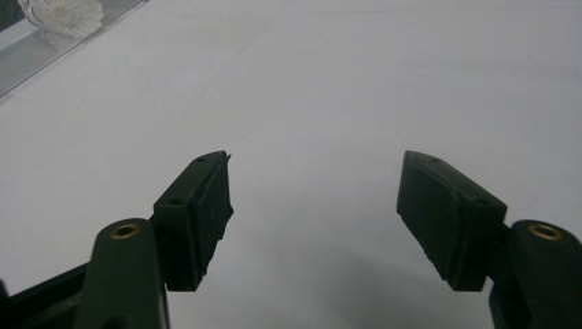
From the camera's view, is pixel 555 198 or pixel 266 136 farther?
pixel 266 136

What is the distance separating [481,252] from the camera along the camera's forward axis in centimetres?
6.9

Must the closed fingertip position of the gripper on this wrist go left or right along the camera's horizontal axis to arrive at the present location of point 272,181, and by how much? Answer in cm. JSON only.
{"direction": "left", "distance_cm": 1.9}

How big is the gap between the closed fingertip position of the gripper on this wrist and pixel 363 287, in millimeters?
47

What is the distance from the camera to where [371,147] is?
0.162 meters

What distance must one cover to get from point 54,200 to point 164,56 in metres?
0.167

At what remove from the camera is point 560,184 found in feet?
0.417

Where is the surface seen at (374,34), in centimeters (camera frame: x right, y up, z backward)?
(6.6, 10.3, -23.6)

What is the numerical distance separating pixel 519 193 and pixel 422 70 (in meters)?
0.101

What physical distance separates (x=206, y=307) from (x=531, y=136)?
17.2 centimetres

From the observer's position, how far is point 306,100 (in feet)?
0.656

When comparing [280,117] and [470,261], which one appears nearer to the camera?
[470,261]

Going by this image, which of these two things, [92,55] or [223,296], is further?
[92,55]

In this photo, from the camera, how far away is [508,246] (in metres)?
0.063

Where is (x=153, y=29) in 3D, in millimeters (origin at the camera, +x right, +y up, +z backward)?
(-161, 158, -347)

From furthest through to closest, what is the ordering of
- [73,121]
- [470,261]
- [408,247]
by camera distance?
1. [73,121]
2. [408,247]
3. [470,261]

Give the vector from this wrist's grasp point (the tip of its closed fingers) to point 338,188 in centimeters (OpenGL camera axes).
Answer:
(1.5, -0.6, -3.7)

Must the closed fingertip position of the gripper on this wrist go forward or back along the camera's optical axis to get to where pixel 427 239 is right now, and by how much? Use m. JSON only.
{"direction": "back", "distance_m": 0.030}

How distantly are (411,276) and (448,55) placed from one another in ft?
0.512

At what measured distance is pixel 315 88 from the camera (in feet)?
0.678

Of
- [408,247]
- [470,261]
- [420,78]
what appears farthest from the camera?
[420,78]

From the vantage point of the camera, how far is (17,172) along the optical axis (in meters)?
0.222

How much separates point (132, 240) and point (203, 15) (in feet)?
1.114

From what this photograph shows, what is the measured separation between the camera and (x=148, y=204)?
0.560ft

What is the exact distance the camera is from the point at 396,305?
0.363ft

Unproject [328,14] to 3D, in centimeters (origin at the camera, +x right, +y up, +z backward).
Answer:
(3.5, 13.9, -27.6)

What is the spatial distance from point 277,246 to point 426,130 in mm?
100
